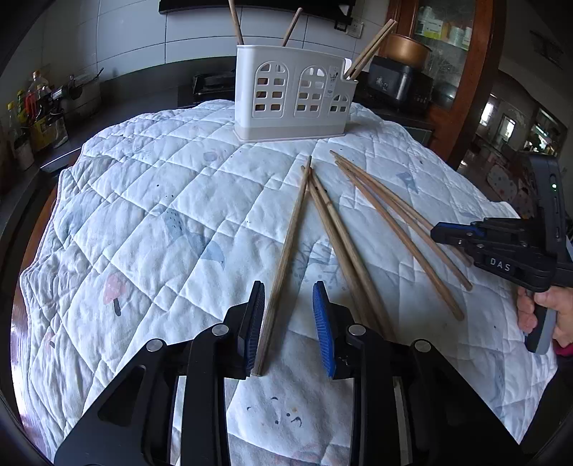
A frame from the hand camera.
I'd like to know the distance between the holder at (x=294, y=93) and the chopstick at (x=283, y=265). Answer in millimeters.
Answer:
Approx. 240 mm
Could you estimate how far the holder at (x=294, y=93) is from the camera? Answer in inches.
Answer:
Approx. 10.4 in
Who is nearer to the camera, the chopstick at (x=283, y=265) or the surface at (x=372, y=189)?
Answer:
The chopstick at (x=283, y=265)
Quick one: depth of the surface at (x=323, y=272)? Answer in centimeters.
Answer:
Approx. 16.3 cm
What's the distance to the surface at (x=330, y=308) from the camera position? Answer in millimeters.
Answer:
Approx. 92 mm
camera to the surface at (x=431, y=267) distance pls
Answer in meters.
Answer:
Approx. 0.173 m
